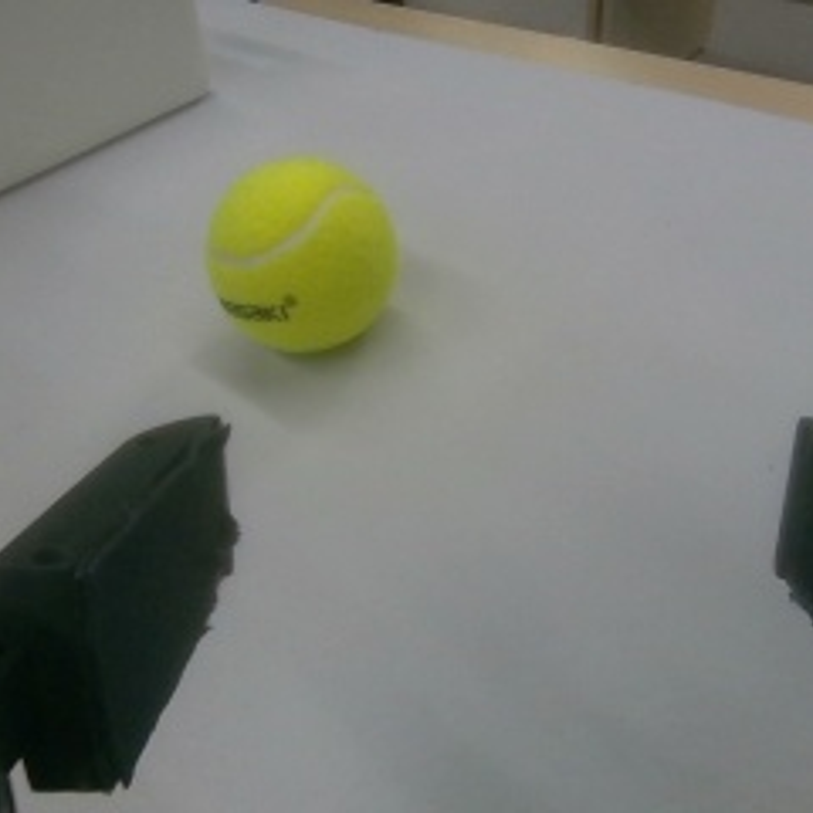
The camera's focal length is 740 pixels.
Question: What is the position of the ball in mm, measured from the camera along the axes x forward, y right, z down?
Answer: 230, -42, -47

